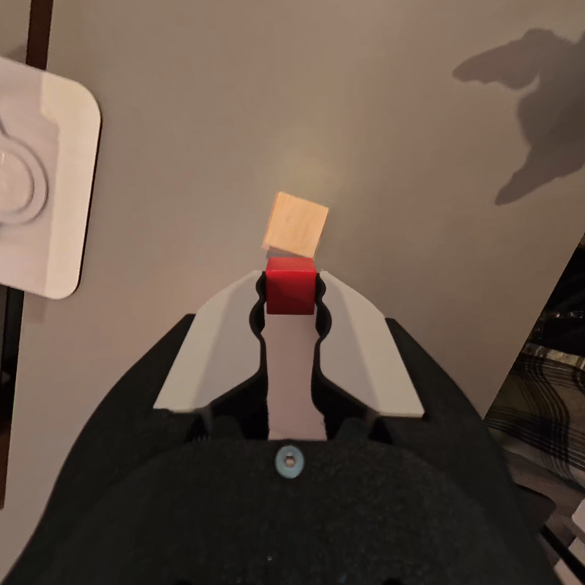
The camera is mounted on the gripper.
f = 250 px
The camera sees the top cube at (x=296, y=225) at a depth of 183 millimeters.
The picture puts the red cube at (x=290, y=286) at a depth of 122 millimeters.
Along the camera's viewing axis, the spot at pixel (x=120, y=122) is 252 millimeters out.
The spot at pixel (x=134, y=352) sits 302 millimeters from the camera.
